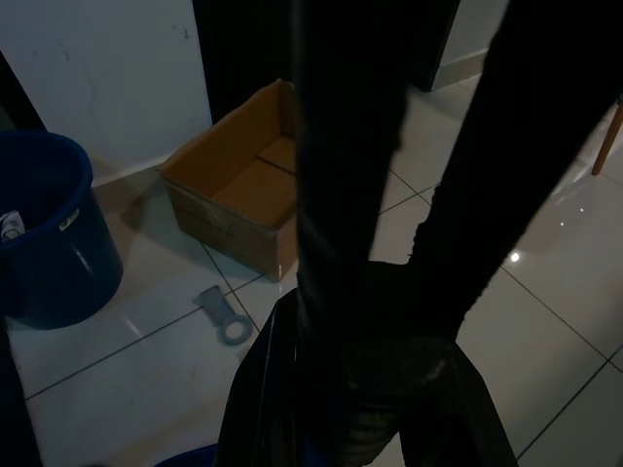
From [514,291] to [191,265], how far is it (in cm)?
76.0

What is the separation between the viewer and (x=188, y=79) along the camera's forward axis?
87.0cm

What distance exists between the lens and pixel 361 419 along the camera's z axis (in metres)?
0.066

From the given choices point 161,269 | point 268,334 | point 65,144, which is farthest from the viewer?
point 161,269

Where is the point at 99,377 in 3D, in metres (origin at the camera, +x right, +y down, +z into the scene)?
(-0.405, 0.285, 0.753)

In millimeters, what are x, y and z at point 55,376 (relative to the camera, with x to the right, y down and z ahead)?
(-487, 280, 750)

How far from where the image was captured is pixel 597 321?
89.2 cm

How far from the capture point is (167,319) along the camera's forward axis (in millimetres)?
825

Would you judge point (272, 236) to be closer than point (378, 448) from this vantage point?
No

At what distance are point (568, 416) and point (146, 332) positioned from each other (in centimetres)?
86.4

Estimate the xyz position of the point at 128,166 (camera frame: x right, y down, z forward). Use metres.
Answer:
(-0.434, -0.151, 0.932)

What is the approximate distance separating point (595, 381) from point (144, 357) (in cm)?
92.7

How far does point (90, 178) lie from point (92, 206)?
57 mm

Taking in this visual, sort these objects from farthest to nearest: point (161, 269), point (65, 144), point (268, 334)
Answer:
point (161, 269)
point (65, 144)
point (268, 334)

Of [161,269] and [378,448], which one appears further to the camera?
[161,269]

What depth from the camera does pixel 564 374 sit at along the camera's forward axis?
0.818 meters

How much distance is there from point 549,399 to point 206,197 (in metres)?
0.801

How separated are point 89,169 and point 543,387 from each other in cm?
97.2

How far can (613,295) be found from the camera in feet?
3.075

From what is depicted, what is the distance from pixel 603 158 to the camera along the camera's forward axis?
1.157 meters

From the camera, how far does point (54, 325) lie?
792mm

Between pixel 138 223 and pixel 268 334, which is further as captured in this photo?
pixel 138 223

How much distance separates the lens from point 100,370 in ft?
2.498
